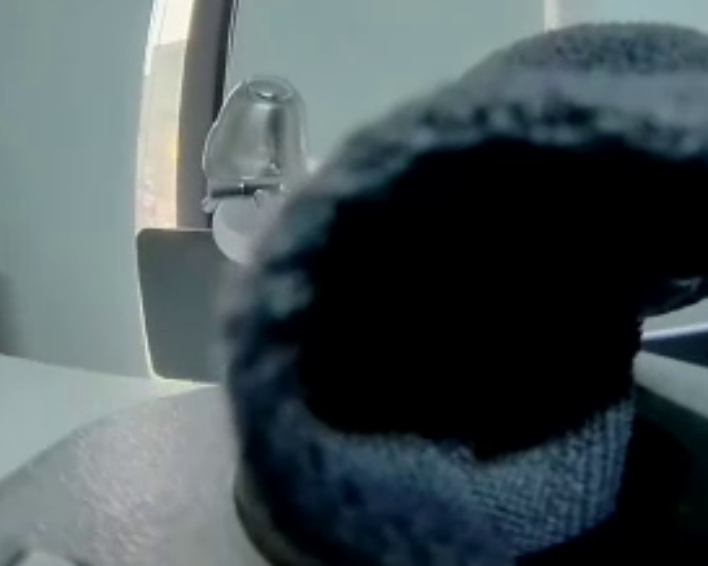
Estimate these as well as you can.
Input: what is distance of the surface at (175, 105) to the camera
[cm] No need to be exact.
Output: 79 centimeters
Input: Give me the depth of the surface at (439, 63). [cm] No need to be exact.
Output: 73 centimeters
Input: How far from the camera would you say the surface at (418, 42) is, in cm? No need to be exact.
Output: 72 centimeters
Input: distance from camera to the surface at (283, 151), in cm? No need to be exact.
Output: 22 centimeters
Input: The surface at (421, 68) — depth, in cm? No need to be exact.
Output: 73 centimeters
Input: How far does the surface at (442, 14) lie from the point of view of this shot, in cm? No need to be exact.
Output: 69 centimeters
